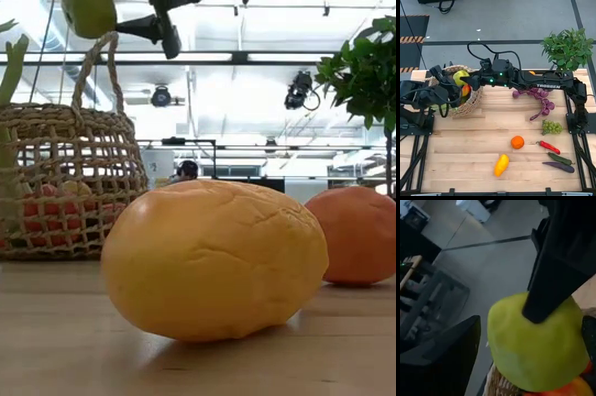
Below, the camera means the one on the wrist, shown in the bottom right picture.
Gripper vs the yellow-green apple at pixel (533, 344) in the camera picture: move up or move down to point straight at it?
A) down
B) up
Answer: A
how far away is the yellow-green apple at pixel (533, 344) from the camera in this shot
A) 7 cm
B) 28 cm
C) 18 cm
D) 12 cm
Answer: D
